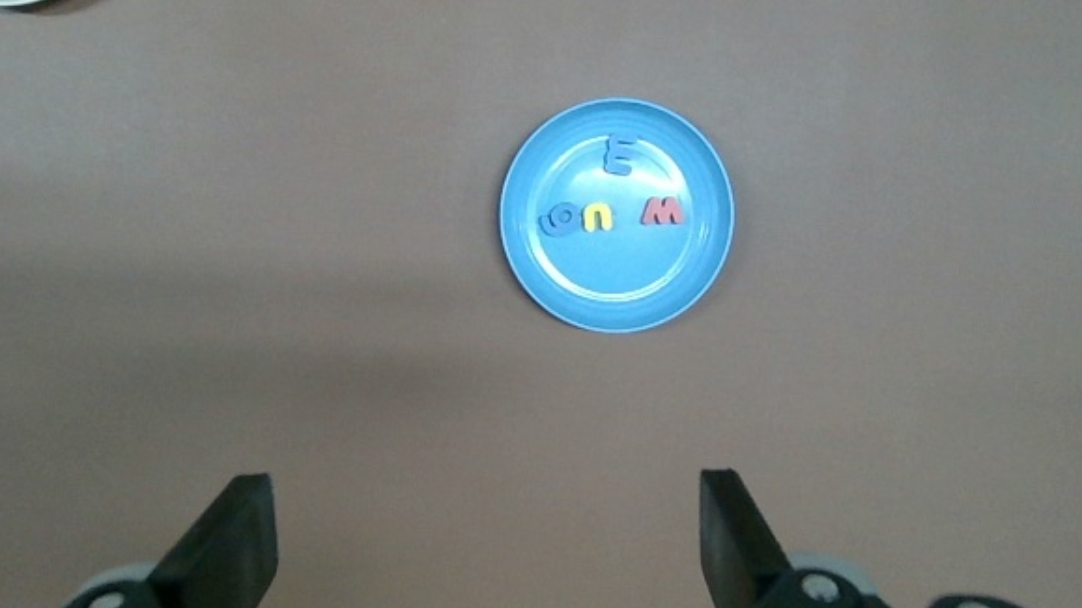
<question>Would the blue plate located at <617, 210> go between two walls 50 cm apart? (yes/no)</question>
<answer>yes</answer>
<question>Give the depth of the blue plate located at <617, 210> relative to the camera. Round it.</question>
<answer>63 cm.</answer>
